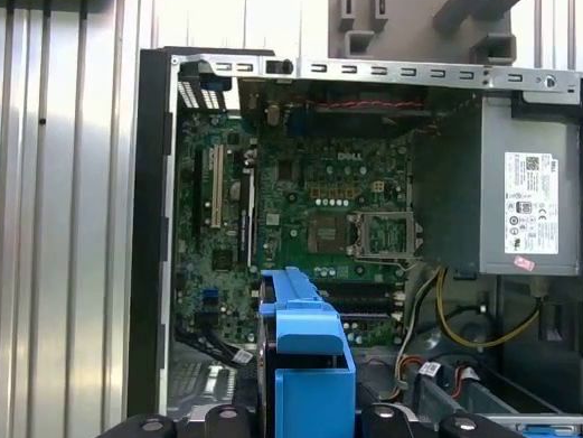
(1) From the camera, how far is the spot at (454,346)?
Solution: Roughly 0.488 metres from the viewpoint.
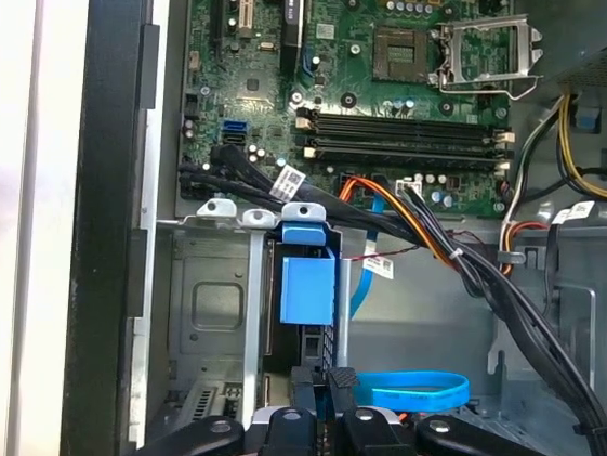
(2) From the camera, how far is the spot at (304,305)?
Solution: Roughly 0.169 metres from the viewpoint.
